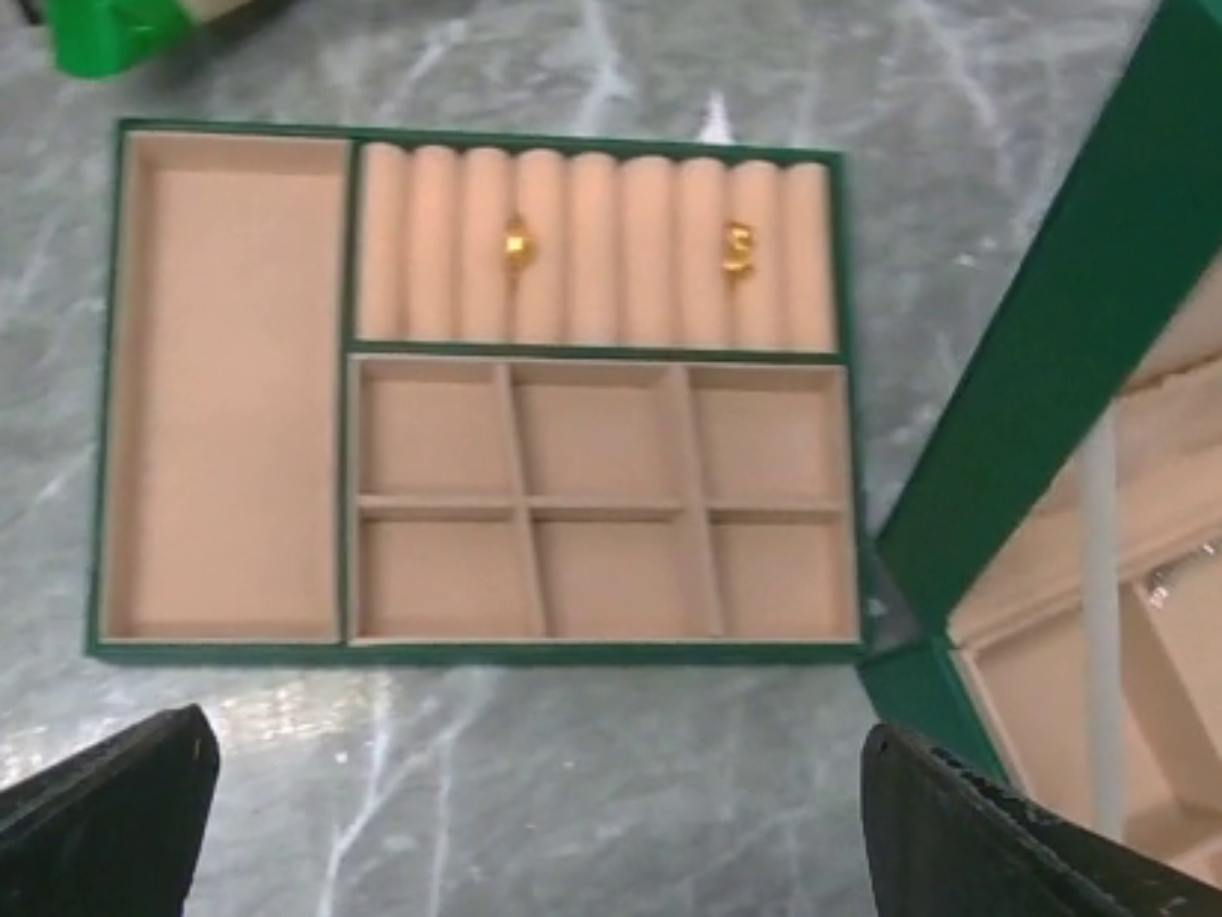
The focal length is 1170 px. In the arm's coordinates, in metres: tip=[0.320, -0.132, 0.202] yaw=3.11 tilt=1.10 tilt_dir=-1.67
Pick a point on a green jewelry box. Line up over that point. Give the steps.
Green jewelry box: at (458, 399)
Where the gripper would land: (472, 804)
Offset right in the image ~ -0.008 m
Offset up in the image ~ 0.119 m
Image right, in the arm's axes = (cos(yaw), sin(yaw)) = (cos(3.11), sin(3.11)) = (-1.000, 0.032)
Image up, in the arm's axes = (-sin(yaw), cos(yaw)) = (-0.032, -1.000)
Move = offset right * image right + offset up * image up = -0.008 * (-1.000, 0.032) + 0.119 * (-0.032, -1.000) = (0.004, -0.119) m
Goal = tip + move = (0.320, -0.132) + (0.004, -0.119) = (0.324, -0.251) m
Length of the move = sqrt(0.004**2 + (-0.119)**2) = 0.119 m
Already lined up (within 0.02 m)? 0.119 >= 0.02, so no
